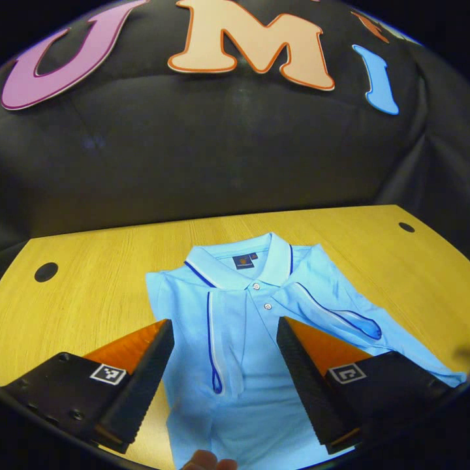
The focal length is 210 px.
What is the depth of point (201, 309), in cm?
23.5
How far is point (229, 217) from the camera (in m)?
0.452
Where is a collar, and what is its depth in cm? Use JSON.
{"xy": [219, 276], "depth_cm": 28.3}
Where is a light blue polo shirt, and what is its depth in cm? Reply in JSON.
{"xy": [250, 281], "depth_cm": 27.5}
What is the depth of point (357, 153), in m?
0.401
